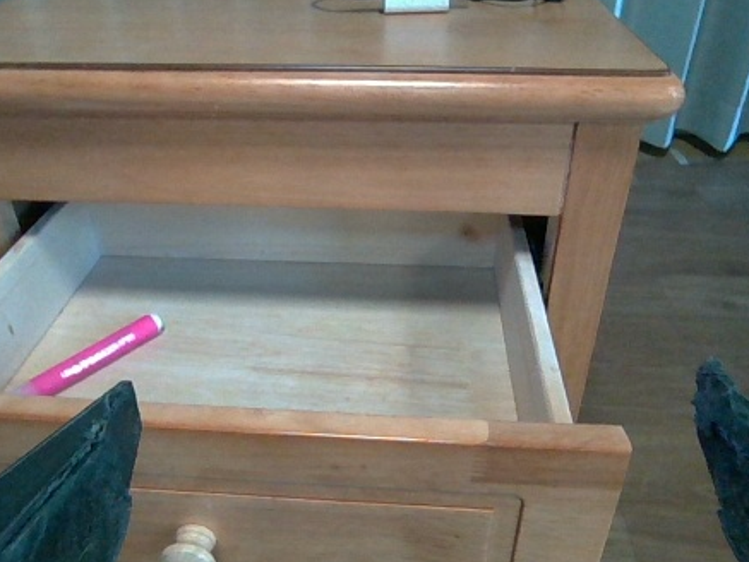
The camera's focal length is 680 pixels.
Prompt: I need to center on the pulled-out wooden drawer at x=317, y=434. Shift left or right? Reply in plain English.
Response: Compared with the jaws, the pulled-out wooden drawer at x=317, y=434 is off to the left.

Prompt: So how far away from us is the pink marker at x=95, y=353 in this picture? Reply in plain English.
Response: From the viewpoint of this photo, the pink marker at x=95, y=353 is 46.2 cm away.

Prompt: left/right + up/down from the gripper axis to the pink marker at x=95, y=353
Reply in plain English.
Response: The alignment correction needed for the pink marker at x=95, y=353 in the gripper's frame is 18.2 cm to the left and 22.5 cm down.

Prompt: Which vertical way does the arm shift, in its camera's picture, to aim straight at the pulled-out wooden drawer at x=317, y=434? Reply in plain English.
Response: Aiming the end effector at the pulled-out wooden drawer at x=317, y=434 requires, in the camera image, a move down.

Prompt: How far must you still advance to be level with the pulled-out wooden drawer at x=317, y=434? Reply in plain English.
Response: The forward offset of the pulled-out wooden drawer at x=317, y=434 from the gripper's fingertips along the gripper's pointing direction is 12.3 cm.

